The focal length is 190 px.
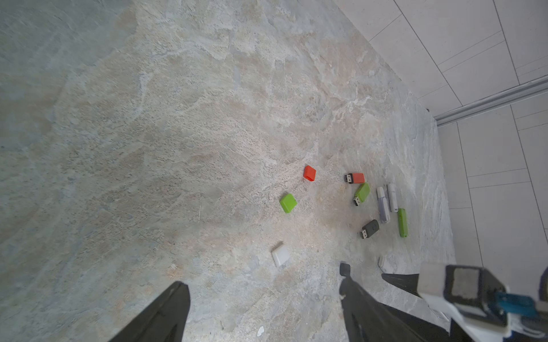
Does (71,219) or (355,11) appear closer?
(71,219)

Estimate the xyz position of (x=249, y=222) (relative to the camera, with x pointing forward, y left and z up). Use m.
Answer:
(0.209, 0.018, -0.044)

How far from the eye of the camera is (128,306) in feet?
0.462

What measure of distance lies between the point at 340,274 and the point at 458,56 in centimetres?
62.3

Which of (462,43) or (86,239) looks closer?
(86,239)

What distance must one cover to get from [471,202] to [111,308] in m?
0.899

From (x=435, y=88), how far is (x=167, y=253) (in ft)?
2.642

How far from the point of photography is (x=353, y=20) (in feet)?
1.427

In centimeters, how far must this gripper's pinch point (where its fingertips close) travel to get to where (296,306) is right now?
16.1

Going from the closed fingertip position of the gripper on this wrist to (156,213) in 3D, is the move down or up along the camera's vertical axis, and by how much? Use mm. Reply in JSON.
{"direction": "up", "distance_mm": 23}

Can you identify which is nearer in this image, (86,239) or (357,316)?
(357,316)

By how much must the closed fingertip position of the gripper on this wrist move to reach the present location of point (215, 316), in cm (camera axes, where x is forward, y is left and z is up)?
(7.8, 4.6, -6.6)

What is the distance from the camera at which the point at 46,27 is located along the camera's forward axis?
0.142 metres

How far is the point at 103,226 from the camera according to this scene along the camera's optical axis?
0.462ft

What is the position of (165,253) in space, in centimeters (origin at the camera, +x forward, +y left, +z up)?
(16.0, 8.4, -5.8)

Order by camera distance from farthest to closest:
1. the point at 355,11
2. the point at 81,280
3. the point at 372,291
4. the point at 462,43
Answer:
the point at 462,43
the point at 355,11
the point at 372,291
the point at 81,280

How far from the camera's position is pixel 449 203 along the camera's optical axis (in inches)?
25.38

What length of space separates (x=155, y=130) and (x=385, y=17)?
0.550 m

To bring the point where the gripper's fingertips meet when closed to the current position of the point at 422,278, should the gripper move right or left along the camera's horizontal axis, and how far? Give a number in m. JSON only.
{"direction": "right", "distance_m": 0.150}

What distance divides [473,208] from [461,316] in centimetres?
65.7

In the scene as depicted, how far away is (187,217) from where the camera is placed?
17.5 centimetres

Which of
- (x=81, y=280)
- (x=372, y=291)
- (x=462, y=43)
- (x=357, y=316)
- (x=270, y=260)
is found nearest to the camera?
(x=357, y=316)

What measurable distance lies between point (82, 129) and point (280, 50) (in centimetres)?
25.6

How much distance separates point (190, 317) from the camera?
0.532ft

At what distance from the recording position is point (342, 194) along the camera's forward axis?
31.1 centimetres

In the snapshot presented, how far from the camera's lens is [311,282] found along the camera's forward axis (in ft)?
0.798

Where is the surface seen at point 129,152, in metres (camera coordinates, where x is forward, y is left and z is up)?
(0.157, 0.113, 0.020)
